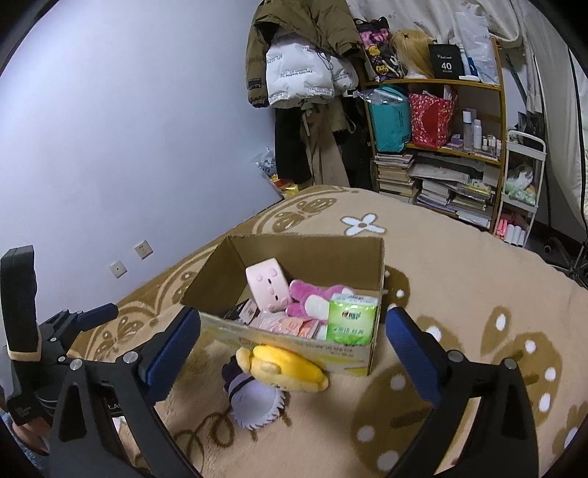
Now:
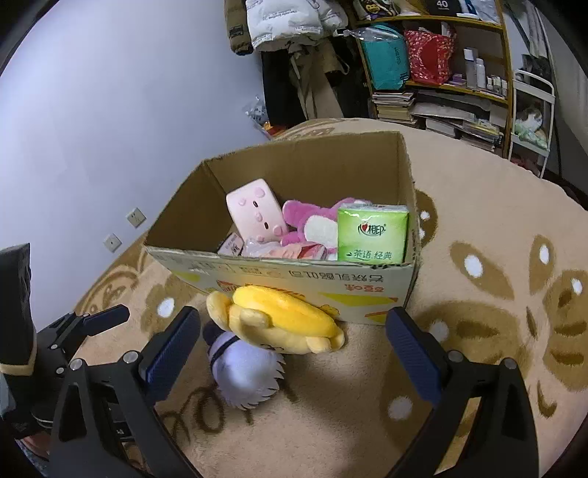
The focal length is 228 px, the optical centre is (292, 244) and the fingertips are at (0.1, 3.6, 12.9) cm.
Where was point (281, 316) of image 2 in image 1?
[287, 367]
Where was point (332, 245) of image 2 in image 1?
[324, 318]
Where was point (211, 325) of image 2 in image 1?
[231, 366]
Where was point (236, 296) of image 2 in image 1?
[256, 352]
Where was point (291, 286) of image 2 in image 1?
[294, 348]
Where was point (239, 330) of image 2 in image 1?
[258, 374]
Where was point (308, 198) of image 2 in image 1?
[309, 278]
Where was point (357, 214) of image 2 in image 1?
[342, 304]
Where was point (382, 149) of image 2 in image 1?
[367, 249]
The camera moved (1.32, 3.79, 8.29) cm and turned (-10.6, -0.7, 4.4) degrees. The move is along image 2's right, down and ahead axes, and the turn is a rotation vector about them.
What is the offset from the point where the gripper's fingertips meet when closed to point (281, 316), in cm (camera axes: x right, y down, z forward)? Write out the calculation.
In image 1: (287, 367)
Lens distortion: too large to triangulate
Depth by eye ≈ 14.6 cm
Right of the camera ≈ -0.7 cm
Down from the camera ≈ 4.8 cm
Offset = (right, down, depth) - fingertips = (-0.7, 4.8, 14.6) - (0.1, 3.6, 12.9) = (-0.8, 1.2, 1.7) cm
Is that point where the fingertips would close? maybe
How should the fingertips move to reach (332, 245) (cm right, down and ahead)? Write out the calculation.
In image 1: (324, 318)
Lens distortion: too large to triangulate
Depth by eye ≈ 21.1 cm
Right of the camera = (x - centre x) · depth / focal length = (332 - 292) · 21.1 / 228 = 3.7 cm
Down from the camera = (y - centre y) · depth / focal length = (245 - 244) · 21.1 / 228 = 0.1 cm
Offset = (right, down, depth) - fingertips = (3.7, 0.1, 21.1) - (0.1, 3.6, 12.9) = (3.6, -3.5, 8.2) cm
Is that point where the fingertips would close? no
